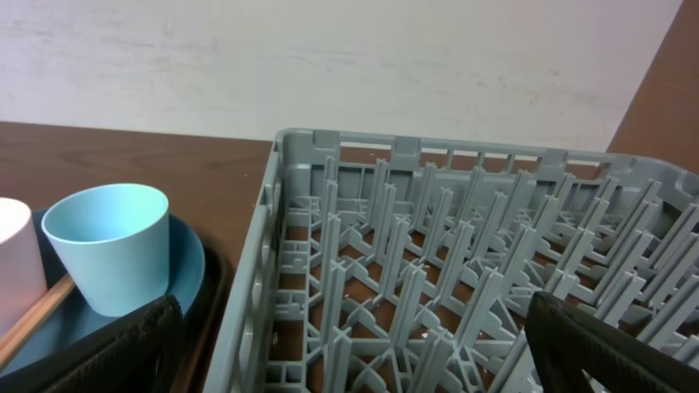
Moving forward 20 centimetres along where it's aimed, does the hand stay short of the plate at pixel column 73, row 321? Nope
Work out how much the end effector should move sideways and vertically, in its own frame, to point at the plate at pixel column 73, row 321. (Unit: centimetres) Left 20.6 centimetres and down 12.5 centimetres
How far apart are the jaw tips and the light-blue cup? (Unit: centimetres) 26.4 centimetres
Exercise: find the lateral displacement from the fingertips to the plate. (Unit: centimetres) Left 20.6 centimetres
